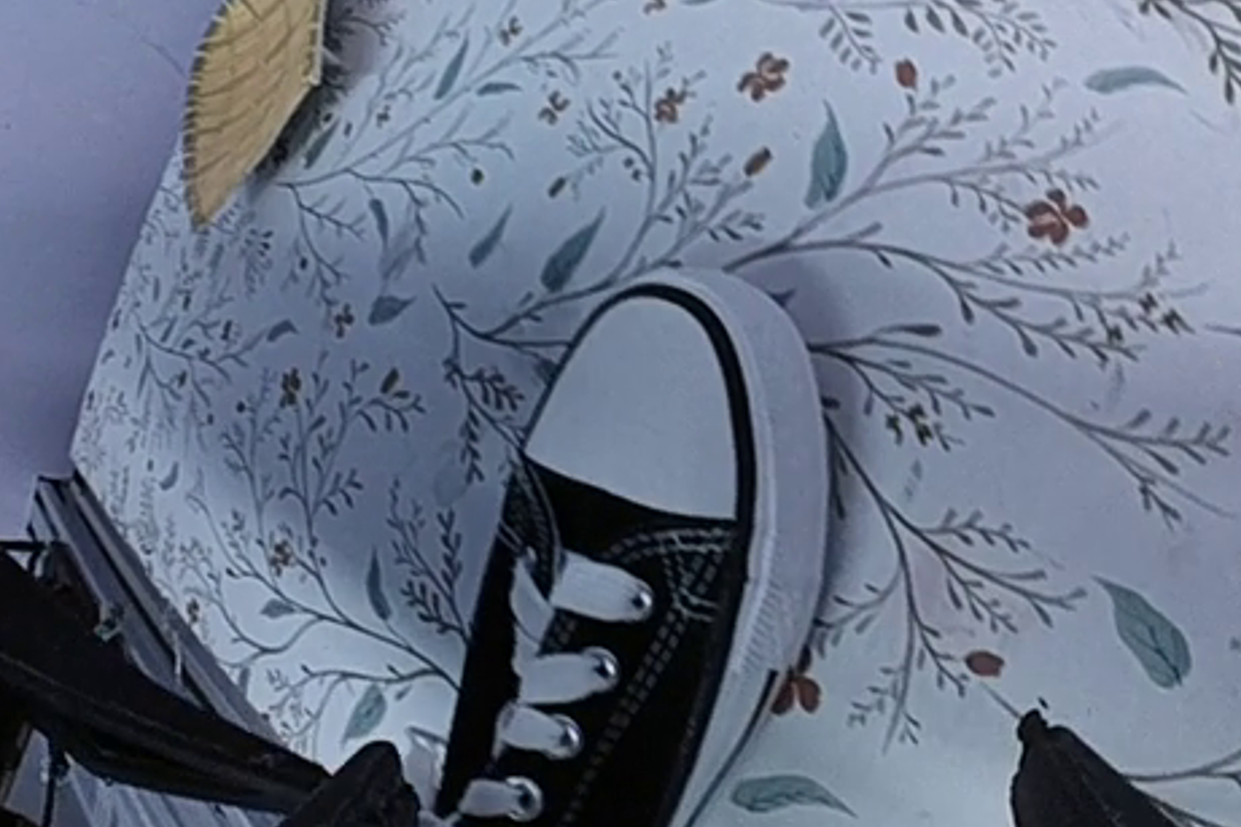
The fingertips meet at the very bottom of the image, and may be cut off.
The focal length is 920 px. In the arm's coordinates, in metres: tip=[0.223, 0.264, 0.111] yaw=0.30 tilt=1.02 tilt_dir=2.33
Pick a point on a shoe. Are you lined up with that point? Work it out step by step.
Shoe: pixel (650, 593)
Spot straight below the gripper: (1007, 735)
Offset right in the picture: about -0.060 m
Offset up in the picture: about 0.033 m
Picture right, in the arm's axes = (cos(yaw), sin(yaw)) = (cos(0.30), sin(0.30)) = (0.955, 0.296)
Picture up, in the arm's axes = (-sin(yaw), cos(yaw)) = (-0.296, 0.955)
Move = offset right * picture right + offset up * picture up = -0.060 * (0.955, 0.296) + 0.033 * (-0.296, 0.955) = (-0.067, 0.014) m
Target = tip + move = (0.223, 0.264) + (-0.067, 0.014) = (0.156, 0.278) m
Length of the move = sqrt((-0.067)^2 + 0.014^2) = 0.068 m
Lined up (within 0.02 m)? 0.068 >= 0.02, so no
